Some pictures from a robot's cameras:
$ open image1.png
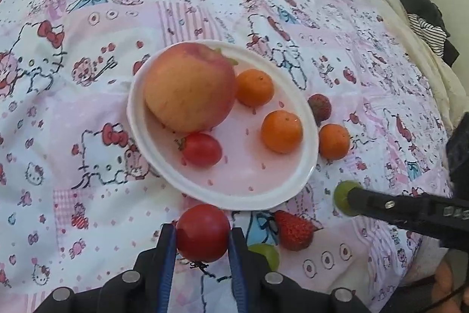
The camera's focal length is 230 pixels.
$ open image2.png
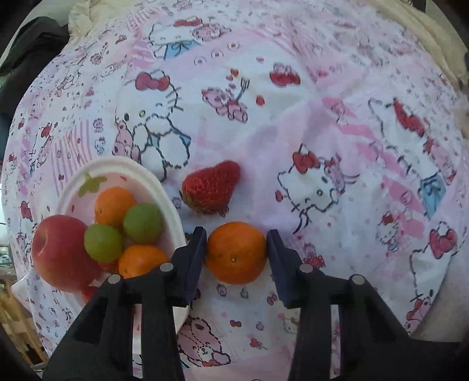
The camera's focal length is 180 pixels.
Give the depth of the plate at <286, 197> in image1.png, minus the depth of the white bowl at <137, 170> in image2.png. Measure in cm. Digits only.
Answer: 6.0
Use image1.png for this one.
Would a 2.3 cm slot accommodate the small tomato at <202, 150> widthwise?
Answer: no
